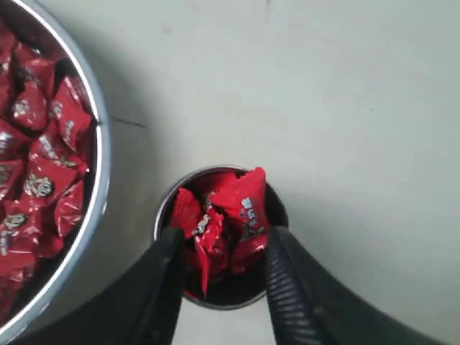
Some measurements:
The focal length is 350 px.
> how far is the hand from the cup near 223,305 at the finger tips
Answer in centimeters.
5.8
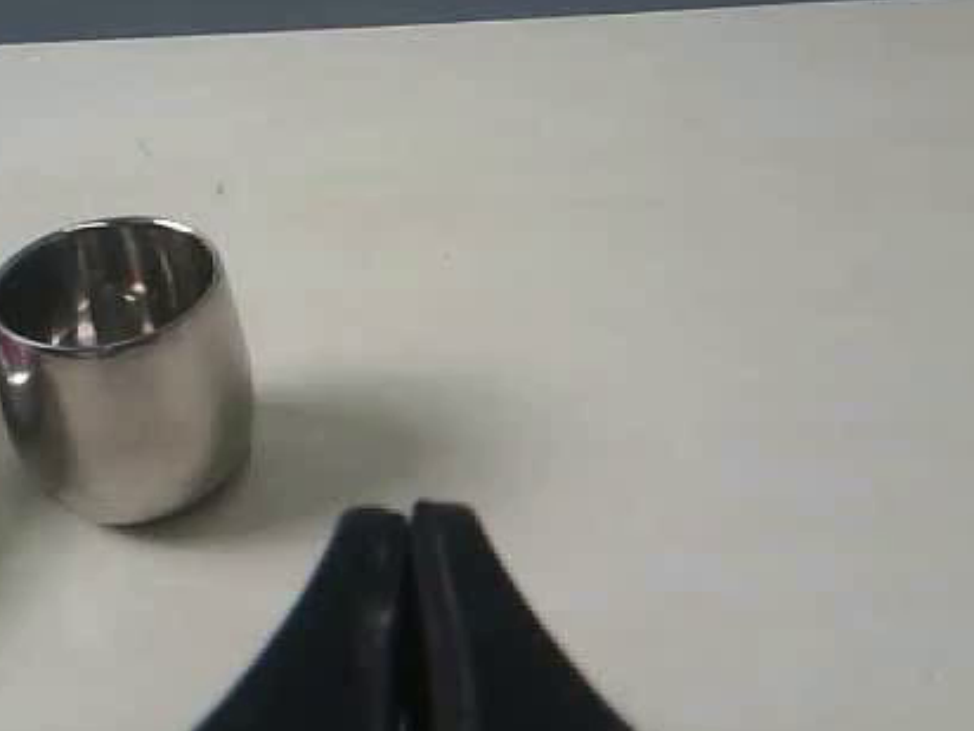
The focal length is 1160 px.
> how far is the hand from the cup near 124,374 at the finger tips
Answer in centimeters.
21.1
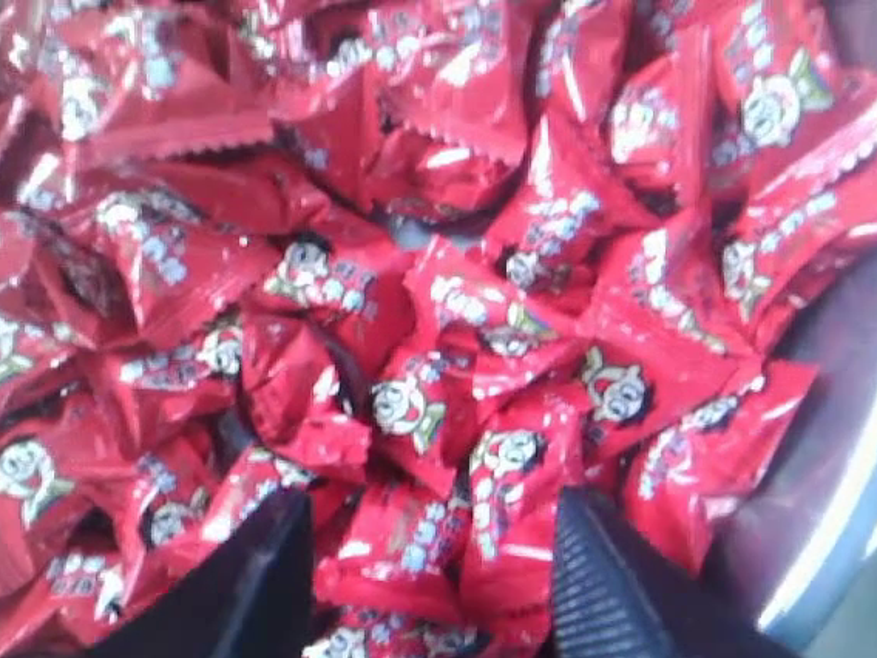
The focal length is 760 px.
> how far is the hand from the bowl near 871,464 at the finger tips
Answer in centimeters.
7.0
